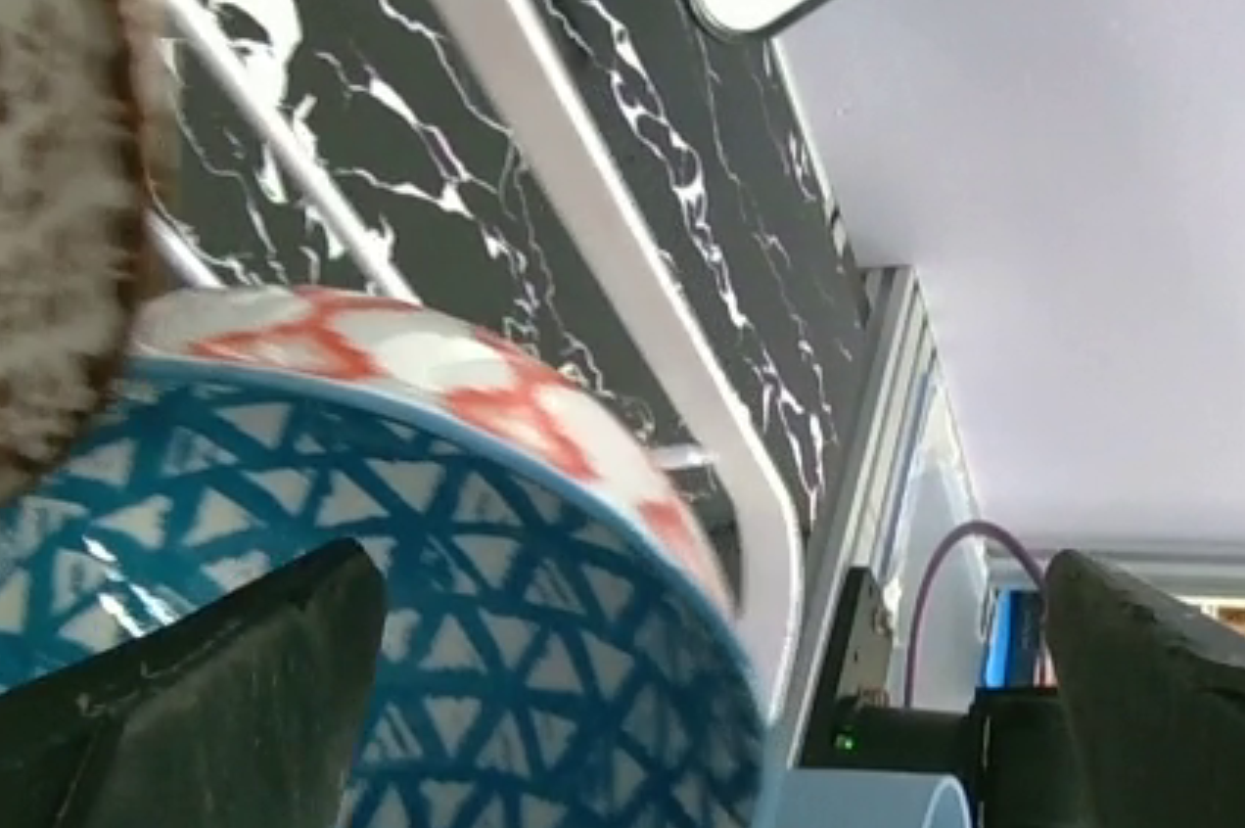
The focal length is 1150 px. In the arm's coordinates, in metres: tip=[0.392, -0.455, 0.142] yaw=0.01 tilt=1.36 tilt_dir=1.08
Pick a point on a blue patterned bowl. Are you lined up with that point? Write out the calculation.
Blue patterned bowl: at (556, 794)
Going straight down, the gripper lands at: (61, 574)
Error right in the picture ≈ 0.016 m
Error up in the picture ≈ -0.032 m
Picture right, in the arm's axes = (cos(yaw), sin(yaw)) = (cos(0.01), sin(0.01)) = (1.000, 0.010)
Picture up, in the arm's axes = (-sin(yaw), cos(yaw)) = (-0.010, 1.000)
Move = error right × picture right + error up × picture up = 0.016 × (1.000, 0.010) + (-0.032) × (-0.010, 1.000) = (0.016, -0.032) m
Goal = tip + move = (0.392, -0.455) + (0.016, -0.032) = (0.408, -0.487) m
Length of the move = √(0.016² + (-0.032)²) = 0.036 m
Lined up (within 0.02 m)? 0.036 ≥ 0.02, so no
